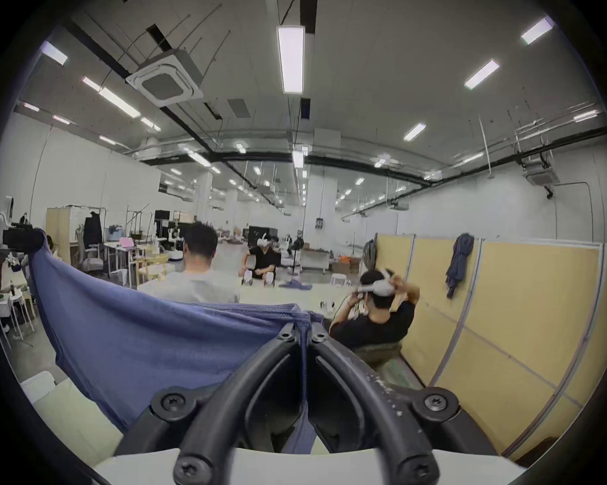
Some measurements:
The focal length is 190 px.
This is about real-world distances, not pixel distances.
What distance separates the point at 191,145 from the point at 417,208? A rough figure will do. 10.7m or so.
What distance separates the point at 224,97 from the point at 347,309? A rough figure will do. 6.4m or so.
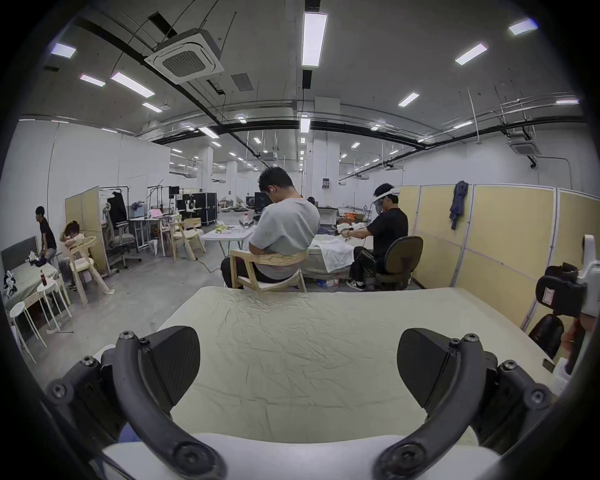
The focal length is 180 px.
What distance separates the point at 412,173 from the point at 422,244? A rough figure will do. 9.0m or so.
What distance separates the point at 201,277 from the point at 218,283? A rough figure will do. 0.3m or so.
